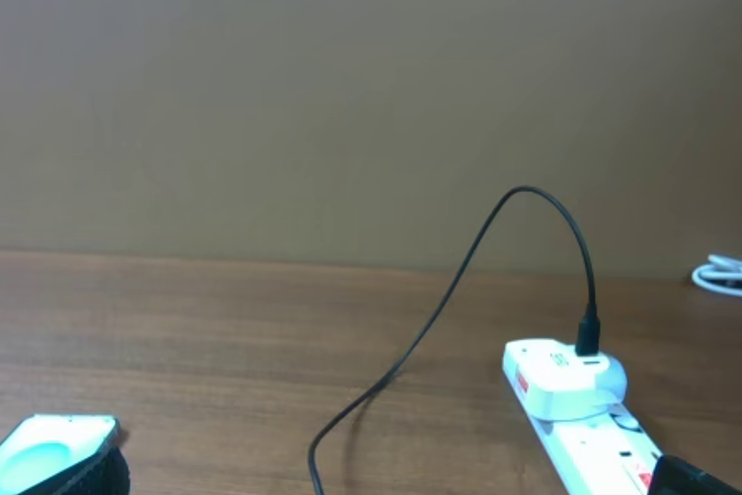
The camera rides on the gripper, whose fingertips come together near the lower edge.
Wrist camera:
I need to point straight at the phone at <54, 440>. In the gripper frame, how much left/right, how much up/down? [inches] Left: 8.7 inches, then down: 6.7 inches.
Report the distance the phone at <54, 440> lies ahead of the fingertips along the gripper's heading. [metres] 0.206 metres.
